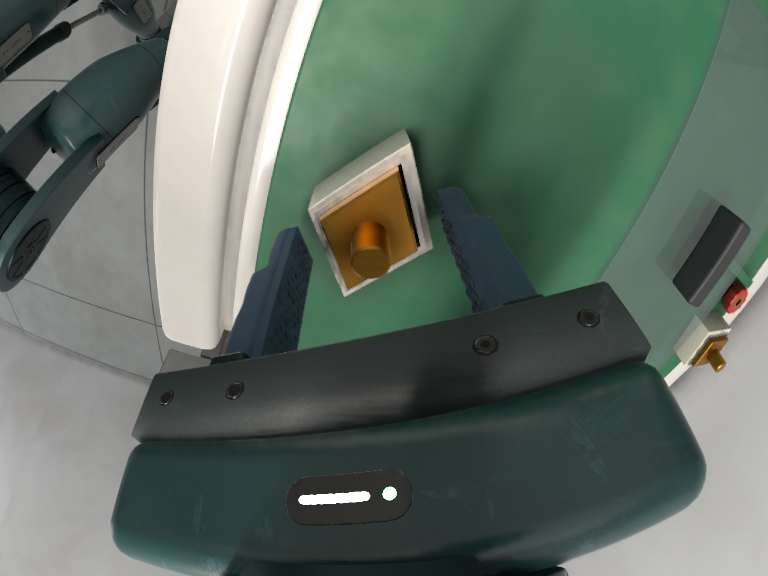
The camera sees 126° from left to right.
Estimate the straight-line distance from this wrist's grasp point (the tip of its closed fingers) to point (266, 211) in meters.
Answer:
0.058

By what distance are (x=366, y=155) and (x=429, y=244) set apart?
4.9 cm

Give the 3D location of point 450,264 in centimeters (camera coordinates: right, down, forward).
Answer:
(3.8, -1.3, 19.4)

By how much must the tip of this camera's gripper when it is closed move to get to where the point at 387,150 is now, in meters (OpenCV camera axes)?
(0.007, -0.029, -0.016)

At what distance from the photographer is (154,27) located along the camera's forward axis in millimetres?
531

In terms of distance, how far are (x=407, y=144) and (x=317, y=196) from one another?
0.046m

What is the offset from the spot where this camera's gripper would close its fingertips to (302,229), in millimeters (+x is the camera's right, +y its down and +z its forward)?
(-37, -3, 25)

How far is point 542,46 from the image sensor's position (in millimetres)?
119

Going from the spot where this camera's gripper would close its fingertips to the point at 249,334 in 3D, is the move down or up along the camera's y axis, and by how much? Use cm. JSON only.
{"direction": "down", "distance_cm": 4.1}

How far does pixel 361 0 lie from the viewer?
10.7 centimetres

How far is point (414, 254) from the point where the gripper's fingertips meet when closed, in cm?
2.4

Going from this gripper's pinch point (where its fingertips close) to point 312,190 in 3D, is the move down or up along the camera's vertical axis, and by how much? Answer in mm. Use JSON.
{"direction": "up", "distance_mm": 20}

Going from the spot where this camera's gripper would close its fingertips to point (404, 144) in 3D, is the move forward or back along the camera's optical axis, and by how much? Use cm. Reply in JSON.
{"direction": "back", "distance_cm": 2.3}

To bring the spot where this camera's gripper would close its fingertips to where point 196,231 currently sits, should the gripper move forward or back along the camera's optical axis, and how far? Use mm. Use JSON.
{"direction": "forward", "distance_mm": 34}

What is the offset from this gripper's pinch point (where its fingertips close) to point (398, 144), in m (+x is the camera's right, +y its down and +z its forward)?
(0.011, -0.031, -0.019)

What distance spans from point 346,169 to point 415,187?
0.034 meters

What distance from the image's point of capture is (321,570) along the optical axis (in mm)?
32

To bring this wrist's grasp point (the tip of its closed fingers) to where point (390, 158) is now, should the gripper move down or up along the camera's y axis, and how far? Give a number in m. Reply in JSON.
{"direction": "up", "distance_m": 0.023}

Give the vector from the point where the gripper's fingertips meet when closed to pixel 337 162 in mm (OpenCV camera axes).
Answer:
(-16, -31, 4)

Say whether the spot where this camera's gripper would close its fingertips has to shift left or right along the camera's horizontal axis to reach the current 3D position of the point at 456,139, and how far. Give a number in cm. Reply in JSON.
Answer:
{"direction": "right", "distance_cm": 3.9}
